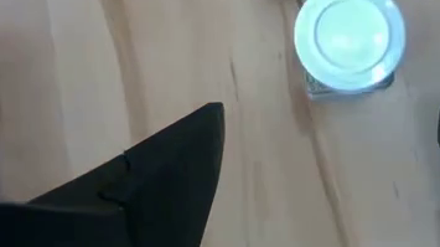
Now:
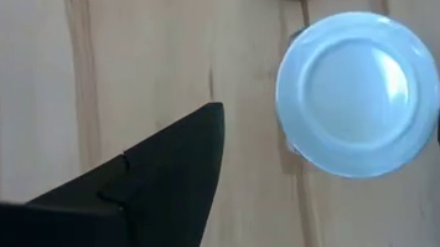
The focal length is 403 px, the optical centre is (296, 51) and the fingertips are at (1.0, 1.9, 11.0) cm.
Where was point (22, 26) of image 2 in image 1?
[75, 46]
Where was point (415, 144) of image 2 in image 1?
[394, 63]
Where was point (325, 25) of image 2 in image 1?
out of view
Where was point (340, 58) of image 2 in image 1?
[334, 13]
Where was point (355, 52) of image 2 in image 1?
[341, 7]
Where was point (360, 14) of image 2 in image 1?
out of view
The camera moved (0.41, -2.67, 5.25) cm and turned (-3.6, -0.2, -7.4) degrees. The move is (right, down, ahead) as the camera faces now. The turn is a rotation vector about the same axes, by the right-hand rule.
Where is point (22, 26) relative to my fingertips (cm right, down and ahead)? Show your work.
Match in image 1: (75, 46)
Lens distortion: small
With the camera's turn undone = (75, 46) rotated by (3.6, 0.2, 7.4) degrees = (80, -8)
Disparity in x = 80 - 22 = 58 px
Pixels from centre = 80 - 296 = -216 px
Depth = (focal length * move right - pixels from centre * move ahead) / disparity = (403 * 0.41 - (-216) * 5.25) / 58 = (165.23 - (-1134)) / 58 = 1299.23 / 58 = 22.4 cm
Right of the camera: about -15.4 cm
Down from the camera: about -1.4 cm
Offset = (right, down, depth) - fingertips = (-15.4, -1.4, 22.4) - (1.0, 1.9, 11.0) = (-16.4, -3.3, 11.4) cm
Between the fingers? no
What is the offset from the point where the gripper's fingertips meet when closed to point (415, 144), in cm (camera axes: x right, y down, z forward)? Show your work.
Match in image 1: (394, 63)
Lens distortion: small
With the camera's turn undone = (394, 63) rotated by (3.6, 0.2, 7.4) degrees = (395, 50)
Disparity in y = 50 - 144 = -94 px
Pixels from centre = 50 - 51 = -1 px
Depth = (focal length * move down - pixels from centre * move ahead) / disparity = (403 * (-2.67) - (-1) * 5.25) / (-94) = (-1076.01 - (-5.25)) / (-94) = -1070.76 / (-94) = 11.4 cm
Right of the camera = (x - centre x) * depth / focal length = (415 - 296) * 11.4 / 403 = 3.4 cm
Down from the camera = (y - centre y) * depth / focal length = (144 - 51) * 11.4 / 403 = 2.6 cm
Offset = (right, down, depth) - fingertips = (3.4, 2.6, 11.4) - (1.0, 1.9, 11.0) = (2.4, 0.7, 0.4) cm
Between the fingers? maybe
